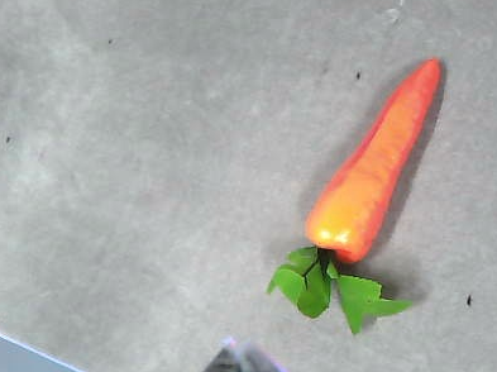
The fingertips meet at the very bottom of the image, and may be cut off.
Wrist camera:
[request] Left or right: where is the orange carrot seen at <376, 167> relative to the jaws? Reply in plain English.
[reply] To reach the orange carrot seen at <376, 167>, the hand has to go right.
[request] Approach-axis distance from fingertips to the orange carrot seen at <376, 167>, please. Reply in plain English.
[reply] For the fingertips to be even with the orange carrot seen at <376, 167>, the arm must advance 8.7 inches.
